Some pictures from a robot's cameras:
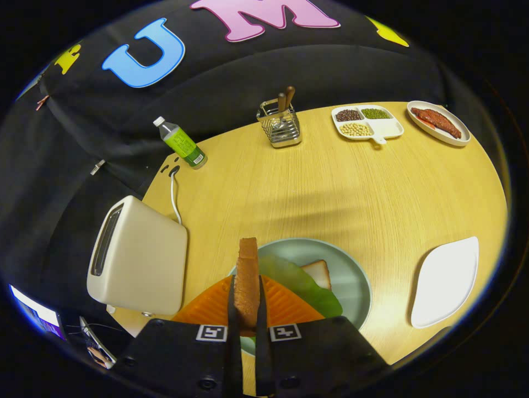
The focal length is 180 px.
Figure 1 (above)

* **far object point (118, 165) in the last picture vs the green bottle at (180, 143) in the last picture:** Point (118, 165) in the last picture.
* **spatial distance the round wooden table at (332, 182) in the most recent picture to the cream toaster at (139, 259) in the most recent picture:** 345 millimeters.
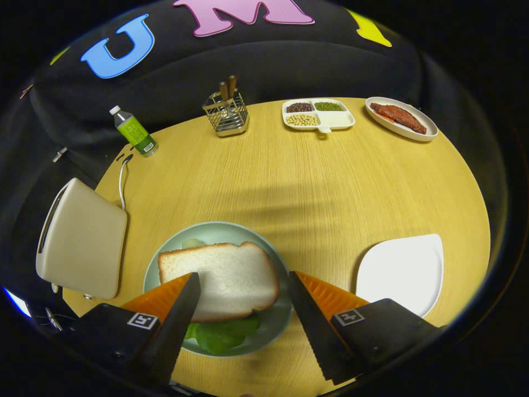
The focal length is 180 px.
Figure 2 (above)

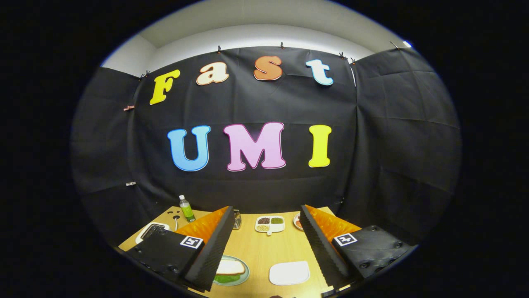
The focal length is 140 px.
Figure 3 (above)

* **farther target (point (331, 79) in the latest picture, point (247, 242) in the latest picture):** Point (331, 79) in the latest picture.
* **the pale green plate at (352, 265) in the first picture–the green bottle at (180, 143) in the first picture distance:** 502 millimeters.
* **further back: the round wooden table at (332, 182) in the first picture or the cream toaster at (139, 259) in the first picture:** The round wooden table.
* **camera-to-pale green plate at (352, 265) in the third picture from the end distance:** 190 millimeters.
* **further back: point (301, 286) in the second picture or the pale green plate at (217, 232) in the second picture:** The pale green plate at (217, 232) in the second picture.
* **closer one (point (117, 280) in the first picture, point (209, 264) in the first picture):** Point (117, 280) in the first picture.
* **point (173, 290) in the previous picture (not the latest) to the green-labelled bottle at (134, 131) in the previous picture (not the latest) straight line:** 499 millimeters.
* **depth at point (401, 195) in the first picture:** 229 millimeters.
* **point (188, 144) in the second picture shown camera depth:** 432 millimeters.
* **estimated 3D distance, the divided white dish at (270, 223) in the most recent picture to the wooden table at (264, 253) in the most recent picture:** 219 millimeters.
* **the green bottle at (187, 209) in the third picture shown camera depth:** 618 millimeters.
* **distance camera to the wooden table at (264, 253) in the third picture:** 439 millimeters.
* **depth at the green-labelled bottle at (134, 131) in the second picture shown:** 377 millimeters.
